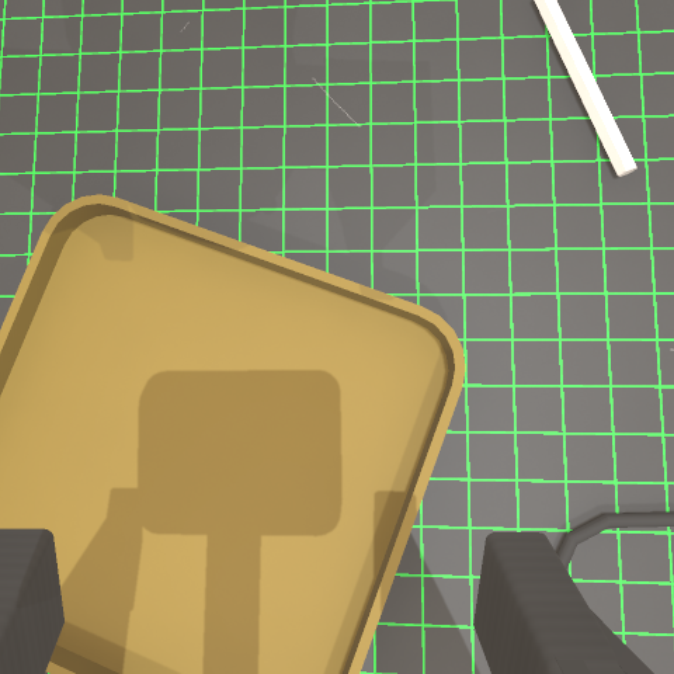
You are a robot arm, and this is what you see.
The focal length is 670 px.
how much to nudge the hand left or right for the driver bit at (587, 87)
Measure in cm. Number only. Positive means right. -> 9.9
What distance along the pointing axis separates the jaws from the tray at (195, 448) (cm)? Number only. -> 9.8
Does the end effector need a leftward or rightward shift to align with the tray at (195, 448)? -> left
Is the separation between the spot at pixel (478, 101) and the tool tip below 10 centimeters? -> No.
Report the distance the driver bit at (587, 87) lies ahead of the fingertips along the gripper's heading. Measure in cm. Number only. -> 13.9
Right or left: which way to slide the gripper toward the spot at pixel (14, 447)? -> left
